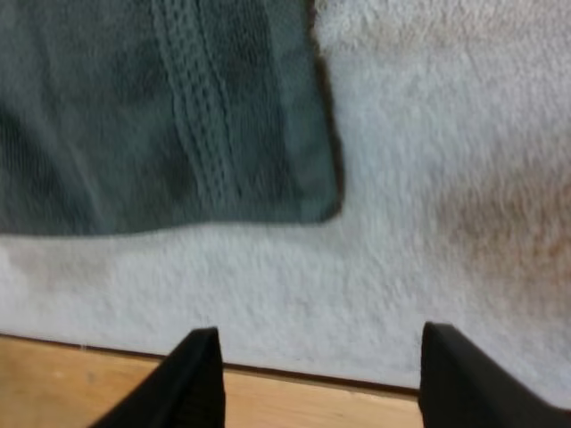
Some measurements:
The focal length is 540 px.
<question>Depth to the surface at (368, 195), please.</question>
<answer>Roughly 230 mm</answer>
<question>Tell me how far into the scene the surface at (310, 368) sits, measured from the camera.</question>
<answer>Roughly 266 mm</answer>
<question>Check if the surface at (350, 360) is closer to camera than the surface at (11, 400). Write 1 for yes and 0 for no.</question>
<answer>1</answer>
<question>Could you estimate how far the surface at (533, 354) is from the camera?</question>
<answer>Roughly 207 mm</answer>
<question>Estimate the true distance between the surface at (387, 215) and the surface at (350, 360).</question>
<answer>Roughly 73 mm</answer>
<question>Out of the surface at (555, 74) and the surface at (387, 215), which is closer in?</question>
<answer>The surface at (555, 74)</answer>
